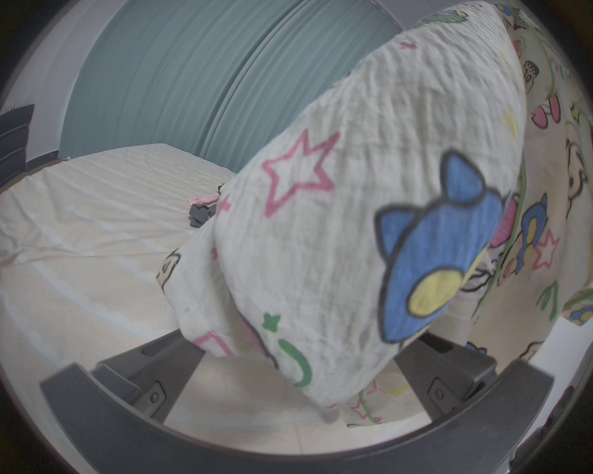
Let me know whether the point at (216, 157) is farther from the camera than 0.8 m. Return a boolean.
true

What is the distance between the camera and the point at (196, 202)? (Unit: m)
0.386 m

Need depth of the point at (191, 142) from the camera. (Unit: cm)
101.3 cm

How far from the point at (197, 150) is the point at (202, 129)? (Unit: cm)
17.6 cm

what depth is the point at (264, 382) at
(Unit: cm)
14.1 cm

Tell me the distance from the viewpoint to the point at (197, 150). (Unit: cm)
105.5 cm

